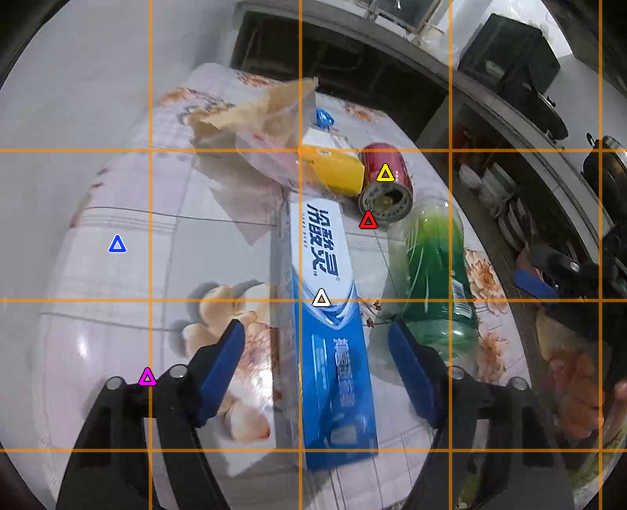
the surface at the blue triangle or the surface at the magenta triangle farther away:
The surface at the blue triangle.
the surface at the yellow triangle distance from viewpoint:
8.9 in.
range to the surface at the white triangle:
5.9 in.
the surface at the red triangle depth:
10.3 in.
